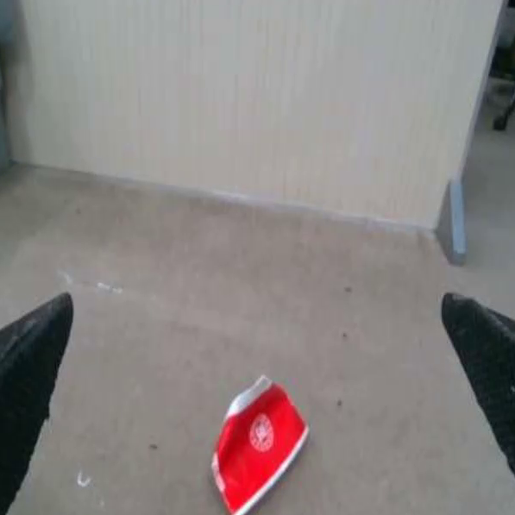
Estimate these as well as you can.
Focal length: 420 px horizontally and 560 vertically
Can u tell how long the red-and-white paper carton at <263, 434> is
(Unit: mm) 144 mm
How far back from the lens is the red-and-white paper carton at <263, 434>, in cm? 56.9 cm
